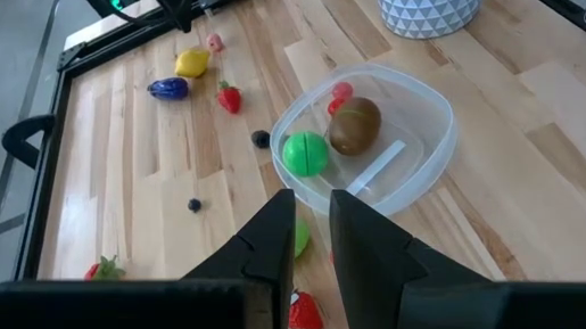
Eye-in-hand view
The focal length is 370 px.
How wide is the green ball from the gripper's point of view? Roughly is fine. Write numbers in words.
Forty-seven millimetres.

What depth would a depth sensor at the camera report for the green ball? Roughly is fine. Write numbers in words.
Three hundred seventy-three millimetres.

